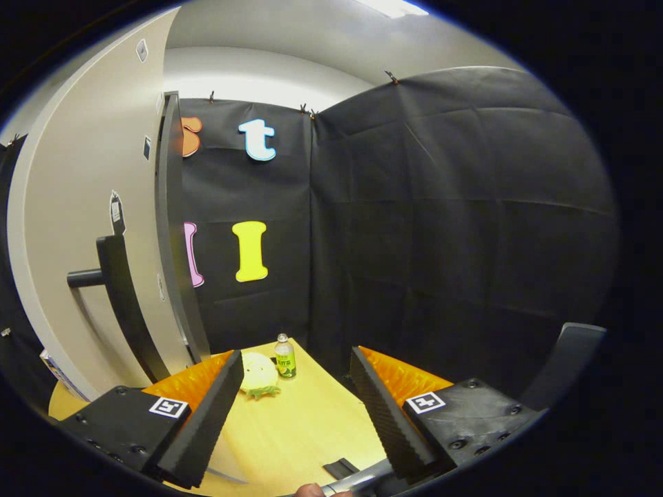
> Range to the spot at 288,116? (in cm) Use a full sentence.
The spot at 288,116 lies at roughly 105.0 centimeters from the camera.
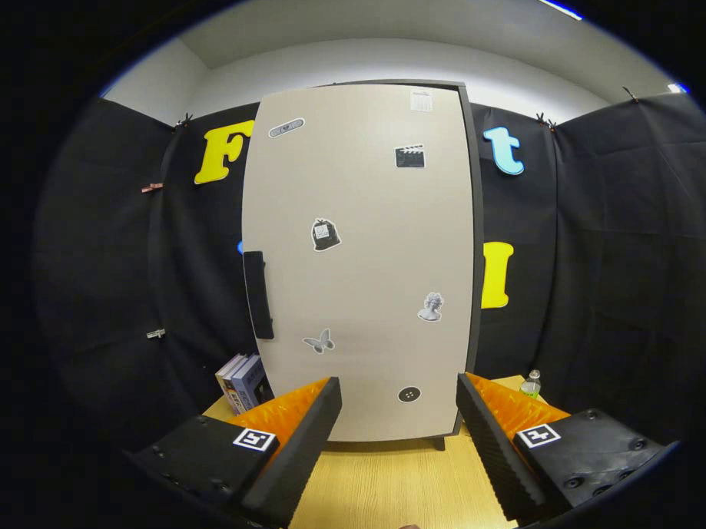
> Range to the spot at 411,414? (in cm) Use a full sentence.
The spot at 411,414 lies at roughly 42.1 centimeters from the camera.
